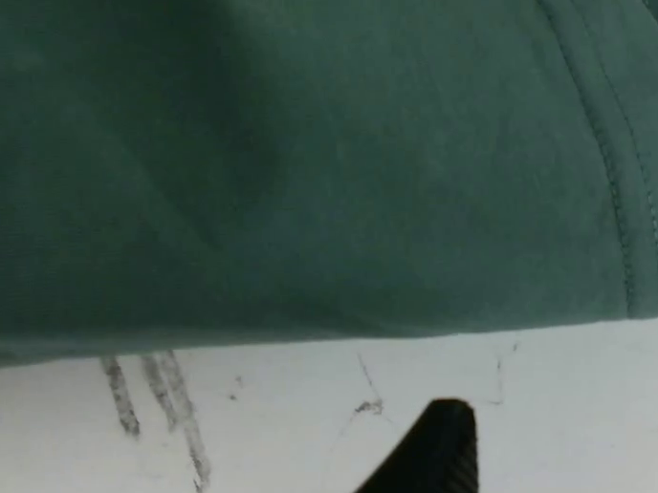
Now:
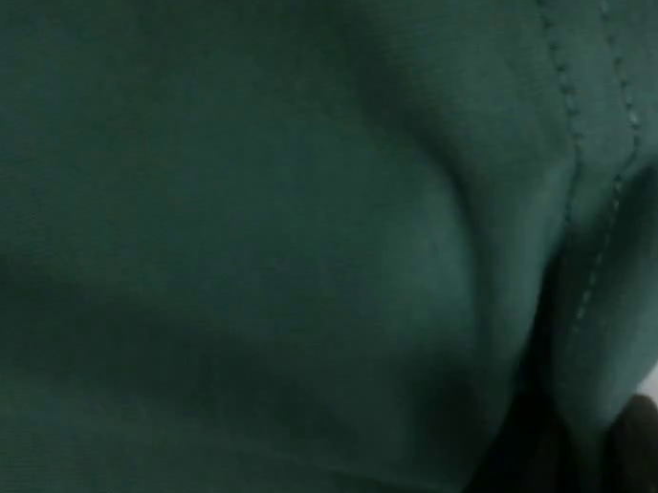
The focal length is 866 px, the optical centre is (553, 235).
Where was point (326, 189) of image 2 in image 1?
out of view
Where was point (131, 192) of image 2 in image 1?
out of view
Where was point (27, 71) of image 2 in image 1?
out of view
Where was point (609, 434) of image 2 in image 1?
on the gripper
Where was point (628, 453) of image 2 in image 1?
on the gripper
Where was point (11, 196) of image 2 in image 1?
out of view
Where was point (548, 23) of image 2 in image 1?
out of view
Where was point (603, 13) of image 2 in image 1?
out of view
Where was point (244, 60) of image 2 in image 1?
out of view
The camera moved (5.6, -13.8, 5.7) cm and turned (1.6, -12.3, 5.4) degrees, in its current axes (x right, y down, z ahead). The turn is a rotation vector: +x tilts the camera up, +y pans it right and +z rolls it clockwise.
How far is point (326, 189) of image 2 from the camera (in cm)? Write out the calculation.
In image 1: out of view, so can't triangulate
Depth by eye ≈ 11.8 cm
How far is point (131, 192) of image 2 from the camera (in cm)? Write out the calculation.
In image 1: out of view, so can't triangulate
Depth by eye ≈ 12.0 cm
